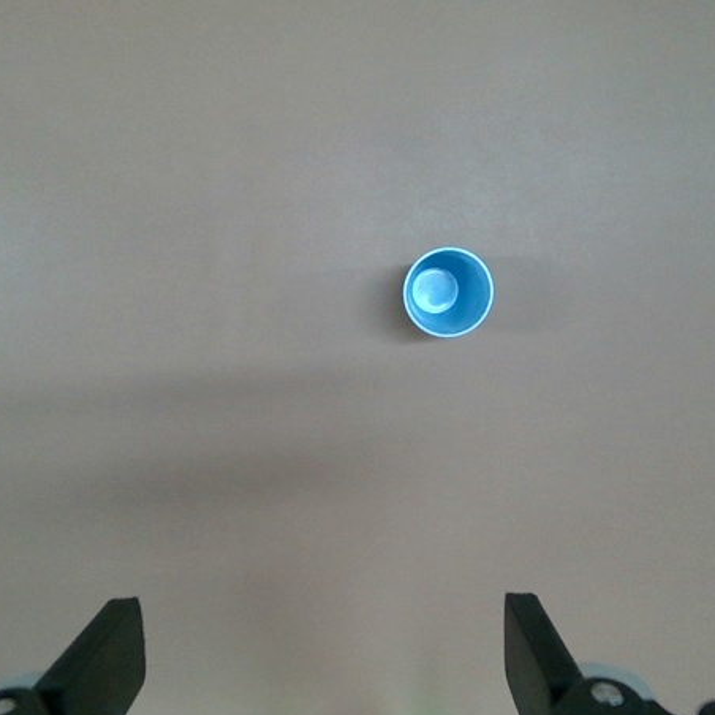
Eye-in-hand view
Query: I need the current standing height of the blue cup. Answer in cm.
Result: About 6.1 centimetres.
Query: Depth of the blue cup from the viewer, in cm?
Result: About 62.0 centimetres.
